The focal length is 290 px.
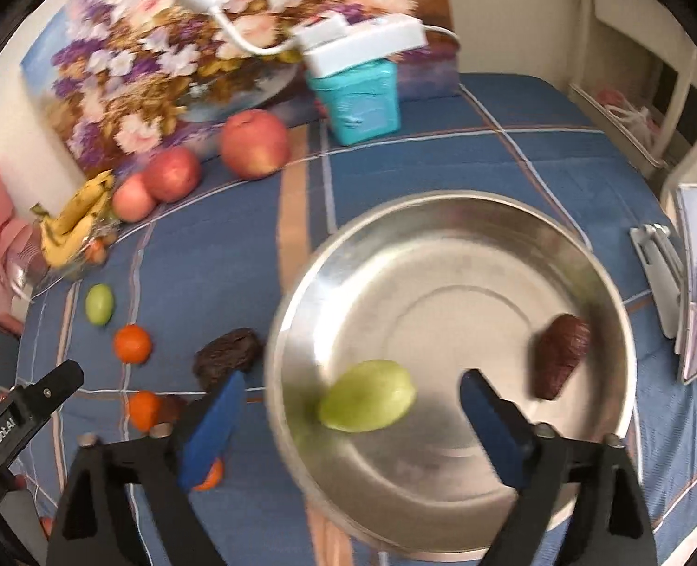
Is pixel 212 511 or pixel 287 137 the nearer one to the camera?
pixel 212 511

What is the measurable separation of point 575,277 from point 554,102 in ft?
1.051

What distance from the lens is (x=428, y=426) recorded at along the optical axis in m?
0.151

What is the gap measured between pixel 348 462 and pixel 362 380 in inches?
2.28

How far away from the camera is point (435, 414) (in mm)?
154

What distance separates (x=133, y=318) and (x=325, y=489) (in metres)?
0.262

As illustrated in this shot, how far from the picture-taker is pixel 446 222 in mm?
191

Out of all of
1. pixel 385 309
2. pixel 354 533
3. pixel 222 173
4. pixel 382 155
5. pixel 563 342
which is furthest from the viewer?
pixel 222 173

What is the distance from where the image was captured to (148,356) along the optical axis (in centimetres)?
21.6

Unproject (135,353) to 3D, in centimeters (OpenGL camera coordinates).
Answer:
(-19.4, -6.2, -20.0)

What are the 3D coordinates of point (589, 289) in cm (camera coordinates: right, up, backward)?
(16.3, -0.2, -14.1)

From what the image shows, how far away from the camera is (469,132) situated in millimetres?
255

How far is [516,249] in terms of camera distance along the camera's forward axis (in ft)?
0.586

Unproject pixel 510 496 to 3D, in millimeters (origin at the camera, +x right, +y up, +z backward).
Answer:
(98, -128, -114)

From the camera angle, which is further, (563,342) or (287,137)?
(287,137)

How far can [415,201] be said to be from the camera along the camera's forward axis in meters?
0.186

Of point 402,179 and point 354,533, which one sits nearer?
point 354,533

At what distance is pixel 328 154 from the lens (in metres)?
0.274

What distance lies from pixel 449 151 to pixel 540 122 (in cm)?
15.5

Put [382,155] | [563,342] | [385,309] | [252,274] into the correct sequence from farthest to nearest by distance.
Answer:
[382,155]
[252,274]
[385,309]
[563,342]

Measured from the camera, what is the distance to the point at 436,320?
180 mm

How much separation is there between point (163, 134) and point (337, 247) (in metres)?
0.326

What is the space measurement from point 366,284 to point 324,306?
0.111 ft
